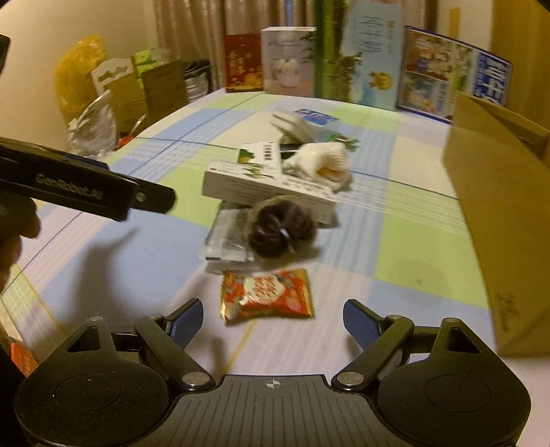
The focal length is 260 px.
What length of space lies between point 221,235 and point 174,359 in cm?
16.1

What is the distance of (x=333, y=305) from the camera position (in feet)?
0.630

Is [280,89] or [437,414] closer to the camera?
[437,414]

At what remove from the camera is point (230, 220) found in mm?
233

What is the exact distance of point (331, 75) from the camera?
0.546m

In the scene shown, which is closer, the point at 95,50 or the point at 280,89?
the point at 280,89

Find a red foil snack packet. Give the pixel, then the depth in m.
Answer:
(268, 294), 0.183 m

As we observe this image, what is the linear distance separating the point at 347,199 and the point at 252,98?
449mm

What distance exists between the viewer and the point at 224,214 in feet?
0.787

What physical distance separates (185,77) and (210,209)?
1378 mm

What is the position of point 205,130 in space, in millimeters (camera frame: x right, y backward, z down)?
(-130, -465, -177)

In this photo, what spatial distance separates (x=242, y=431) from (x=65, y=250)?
1.030ft

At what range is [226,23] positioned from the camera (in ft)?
4.129

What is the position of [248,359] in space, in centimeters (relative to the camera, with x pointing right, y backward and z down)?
(-1.8, -16.0, 9.1)

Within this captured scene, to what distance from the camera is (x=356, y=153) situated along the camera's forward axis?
37.9 centimetres

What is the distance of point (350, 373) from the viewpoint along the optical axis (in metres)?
0.058

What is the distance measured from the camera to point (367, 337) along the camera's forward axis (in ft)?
0.335
